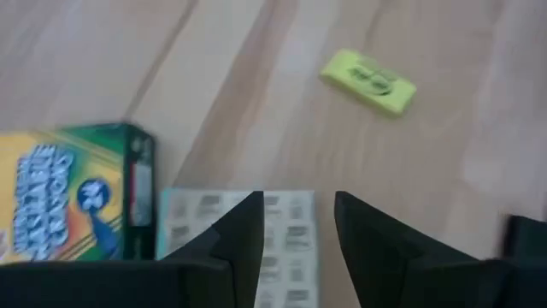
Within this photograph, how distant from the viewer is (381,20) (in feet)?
0.55

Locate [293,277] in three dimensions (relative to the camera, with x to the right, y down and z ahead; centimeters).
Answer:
(0.9, 5.8, 13.3)

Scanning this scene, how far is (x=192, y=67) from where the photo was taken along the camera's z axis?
16.5cm

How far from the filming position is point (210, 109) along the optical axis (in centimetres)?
15.7

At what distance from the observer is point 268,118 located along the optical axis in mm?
155

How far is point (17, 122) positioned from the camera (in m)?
0.16

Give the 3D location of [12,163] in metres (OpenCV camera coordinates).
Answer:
(-0.120, 0.003, 0.125)

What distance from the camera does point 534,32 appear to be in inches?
6.37

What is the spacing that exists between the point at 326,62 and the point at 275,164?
6.8cm

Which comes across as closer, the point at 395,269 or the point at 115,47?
the point at 395,269

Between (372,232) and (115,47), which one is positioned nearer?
(372,232)

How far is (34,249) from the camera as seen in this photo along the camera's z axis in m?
0.12

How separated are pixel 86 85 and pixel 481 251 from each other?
0.23 meters

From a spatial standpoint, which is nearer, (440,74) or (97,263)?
(97,263)

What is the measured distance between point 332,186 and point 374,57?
8.1 centimetres

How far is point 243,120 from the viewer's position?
155 millimetres

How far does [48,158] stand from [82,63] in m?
0.07

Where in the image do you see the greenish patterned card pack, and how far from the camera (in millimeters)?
[288, 243], 136 millimeters
